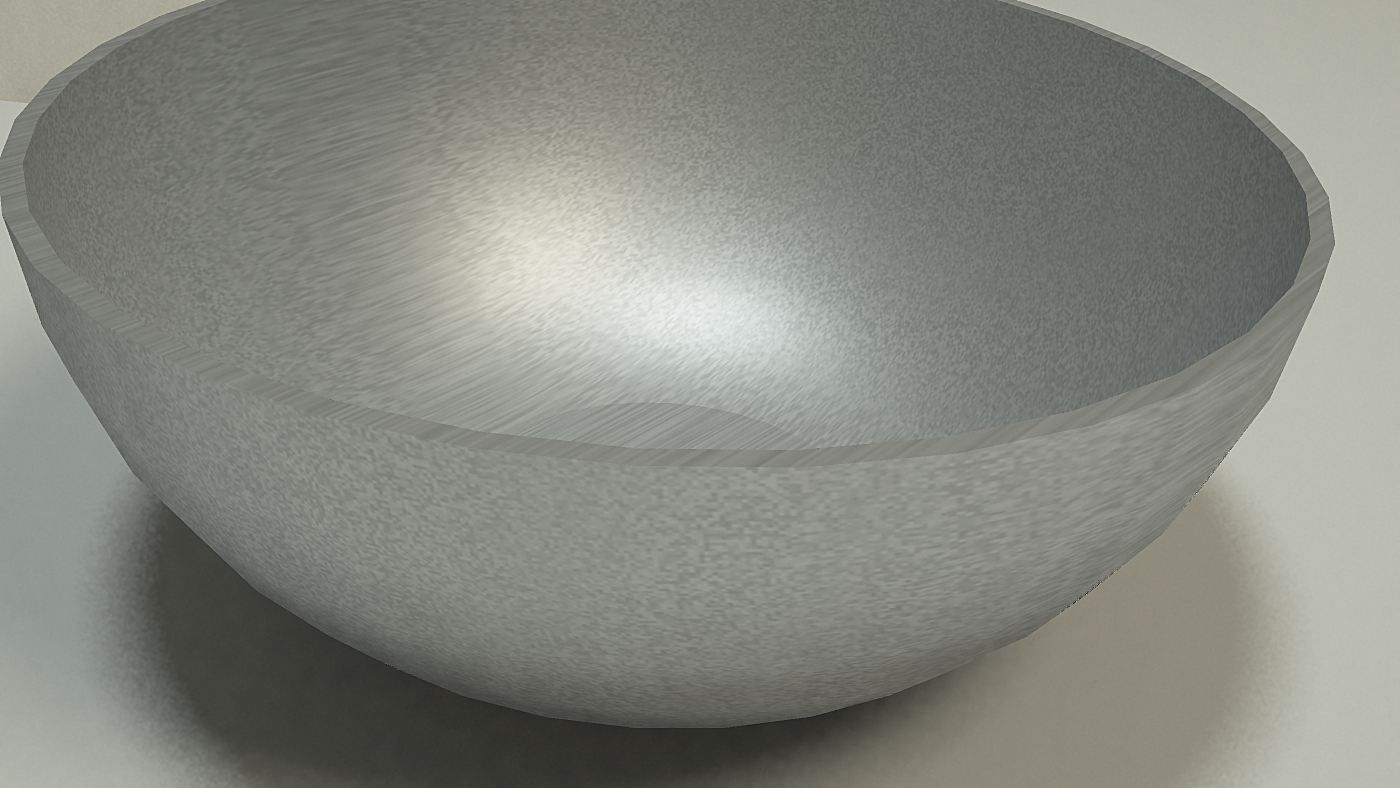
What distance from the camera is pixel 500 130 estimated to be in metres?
0.299

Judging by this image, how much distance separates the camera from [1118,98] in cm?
26.3

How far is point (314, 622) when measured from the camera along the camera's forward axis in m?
0.185

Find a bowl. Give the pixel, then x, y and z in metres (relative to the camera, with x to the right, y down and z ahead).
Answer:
[663, 312], at (-0.007, -0.016, 0.302)

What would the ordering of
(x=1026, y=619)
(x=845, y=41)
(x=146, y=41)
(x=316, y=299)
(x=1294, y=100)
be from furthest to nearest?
(x=1294, y=100)
(x=845, y=41)
(x=316, y=299)
(x=146, y=41)
(x=1026, y=619)

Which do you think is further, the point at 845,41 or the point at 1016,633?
the point at 845,41

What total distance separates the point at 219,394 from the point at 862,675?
0.078 m

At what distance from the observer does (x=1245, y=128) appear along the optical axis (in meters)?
0.233

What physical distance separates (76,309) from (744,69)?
167mm

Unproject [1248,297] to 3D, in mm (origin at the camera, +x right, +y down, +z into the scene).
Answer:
(79, -14, 221)

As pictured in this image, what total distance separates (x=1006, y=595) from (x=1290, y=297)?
0.051m

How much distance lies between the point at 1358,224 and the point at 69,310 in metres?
0.325

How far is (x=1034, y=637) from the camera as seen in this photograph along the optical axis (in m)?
0.242

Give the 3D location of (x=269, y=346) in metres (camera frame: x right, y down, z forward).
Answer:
(-0.073, -0.008, 0.258)

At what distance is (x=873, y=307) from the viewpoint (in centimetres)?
29.4

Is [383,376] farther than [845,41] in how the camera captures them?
No

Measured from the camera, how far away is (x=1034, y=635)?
0.796 feet

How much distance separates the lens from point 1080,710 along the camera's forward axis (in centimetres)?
22.8
